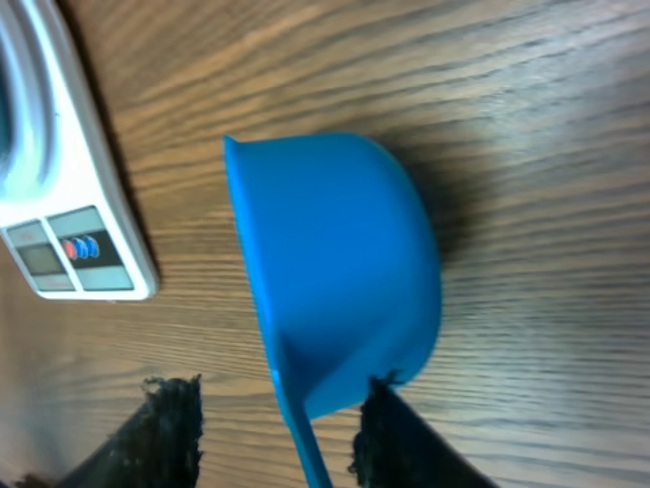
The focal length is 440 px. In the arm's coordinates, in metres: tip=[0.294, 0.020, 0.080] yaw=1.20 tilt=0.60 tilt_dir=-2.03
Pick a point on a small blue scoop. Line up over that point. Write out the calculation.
Small blue scoop: pixel (339, 250)
Where the gripper would land: (310, 377)
Error right in the image: about -0.001 m
Error up in the image: about 0.027 m
Image right, in the arm's axes = (cos(yaw), sin(yaw)) = (cos(1.20), sin(1.20)) = (0.362, 0.932)
Image up, in the arm's axes = (-sin(yaw), cos(yaw)) = (-0.932, 0.362)
Move = error right * image right + error up * image up = -0.001 * (0.362, 0.932) + 0.027 * (-0.932, 0.362) = (-0.026, 0.009) m
Target = tip + move = (0.294, 0.020) + (-0.026, 0.009) = (0.268, 0.029) m
Distance to move = sqrt((-0.026)^2 + 0.009^2) = 0.028 m
Lined up to begin with (within 0.02 m)? 0.028 >= 0.02, so no
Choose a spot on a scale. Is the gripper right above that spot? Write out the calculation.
Scale: pixel (65, 222)
Where the gripper would land: (310, 377)
Error right in the image: about -0.213 m
Error up in the image: about -0.022 m (as if seen from straight overhead; perspective puts the point's pixel above the landing spot)
Image right, in the arm's axes = (cos(yaw), sin(yaw)) = (cos(1.20), sin(1.20)) = (0.362, 0.932)
Image up, in the arm's axes = (-sin(yaw), cos(yaw)) = (-0.932, 0.362)
Move = error right * image right + error up * image up = -0.213 * (0.362, 0.932) + (-0.022) * (-0.932, 0.362) = (-0.057, -0.206) m
Target = tip + move = (0.294, 0.020) + (-0.057, -0.206) = (0.237, -0.186) m
Distance to move = sqrt((-0.057)^2 + (-0.206)^2) = 0.214 m
Lined up (within 0.02 m)? 0.214 >= 0.02, so no
